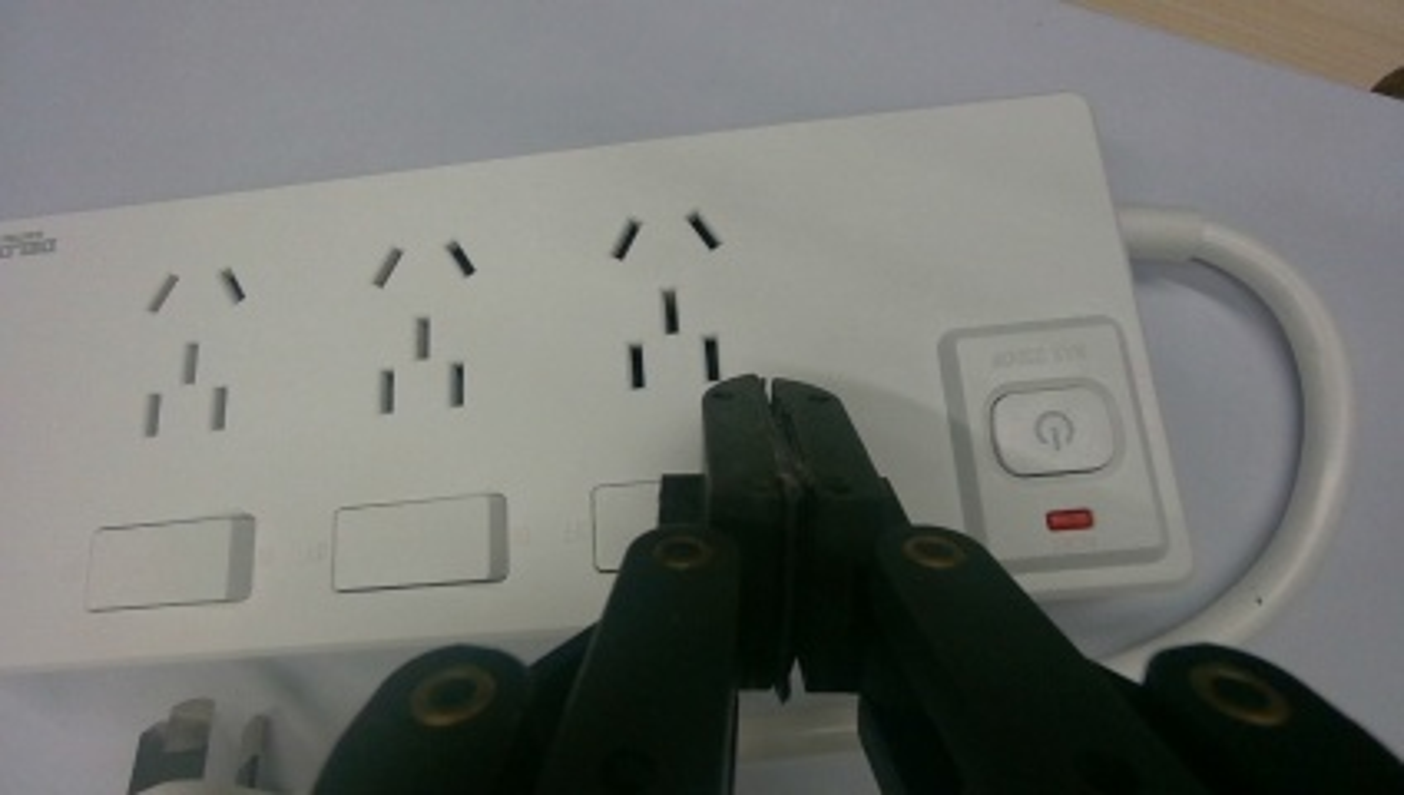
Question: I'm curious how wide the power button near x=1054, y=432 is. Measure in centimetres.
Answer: Somewhere near 1.8 centimetres.

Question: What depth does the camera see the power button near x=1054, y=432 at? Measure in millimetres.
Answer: About 109 millimetres from the camera.

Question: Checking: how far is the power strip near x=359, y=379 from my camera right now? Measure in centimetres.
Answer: 12.5 centimetres.

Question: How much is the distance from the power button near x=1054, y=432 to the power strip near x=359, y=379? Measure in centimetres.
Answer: Looks like 11.5 centimetres.

